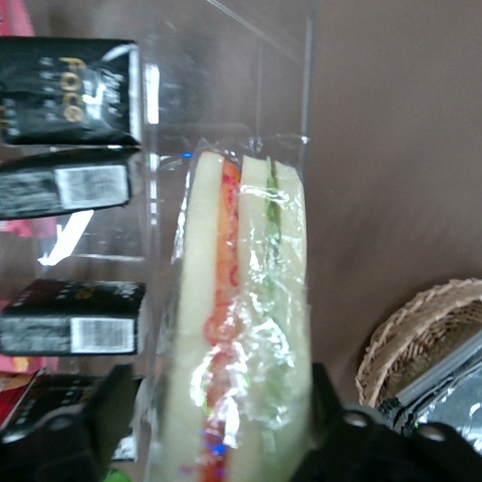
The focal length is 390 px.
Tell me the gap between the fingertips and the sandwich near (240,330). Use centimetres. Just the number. 3.6
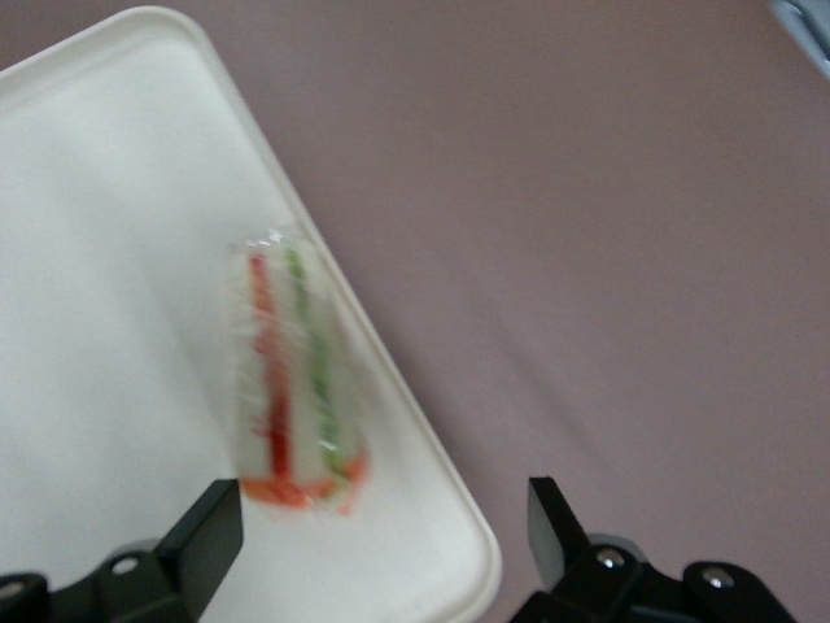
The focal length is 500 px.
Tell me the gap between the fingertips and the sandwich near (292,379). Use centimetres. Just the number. 10.8
